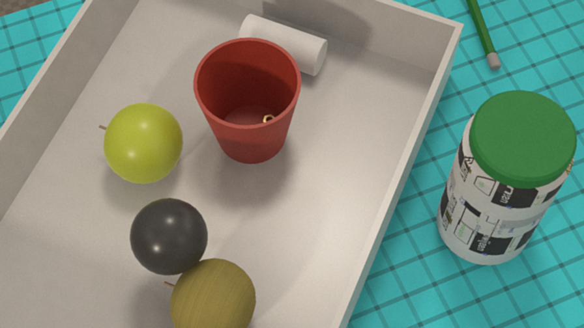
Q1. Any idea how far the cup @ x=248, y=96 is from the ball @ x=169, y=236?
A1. 189 millimetres

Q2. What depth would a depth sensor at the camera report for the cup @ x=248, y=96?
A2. 768 millimetres

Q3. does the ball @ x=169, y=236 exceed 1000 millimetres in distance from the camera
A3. No

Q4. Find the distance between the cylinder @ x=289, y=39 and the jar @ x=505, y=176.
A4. 265 millimetres

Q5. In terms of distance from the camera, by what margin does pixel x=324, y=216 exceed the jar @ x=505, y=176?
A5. 149 millimetres

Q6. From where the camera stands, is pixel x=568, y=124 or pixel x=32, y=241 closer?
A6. Pixel x=568, y=124

